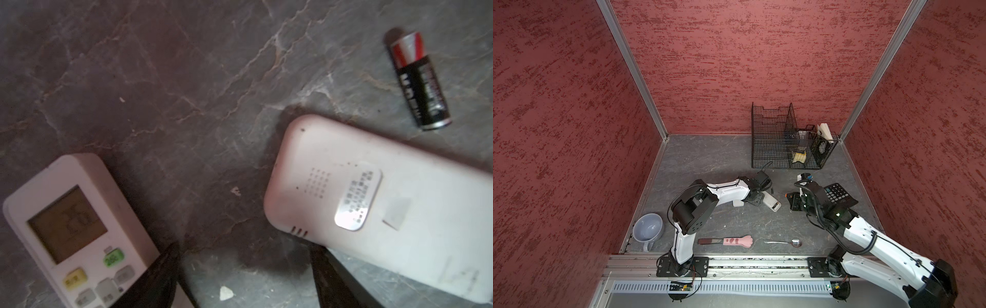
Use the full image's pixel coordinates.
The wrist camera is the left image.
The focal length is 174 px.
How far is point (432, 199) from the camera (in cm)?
7.6
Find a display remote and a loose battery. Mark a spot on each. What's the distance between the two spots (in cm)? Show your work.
Display remote: at (67, 226), depth ≈ 9.0 cm
Loose battery: at (418, 80), depth ≈ 7.8 cm
Offset in the image plane ≈ 18.4 cm
Depth offset = 9.0 − 7.8 = 1.2 cm
Distance = √(offset in the image plane² + depth offset²) = √(18.4² + 1.2²) = 18.4 cm
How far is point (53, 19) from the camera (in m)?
0.10
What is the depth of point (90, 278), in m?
0.09
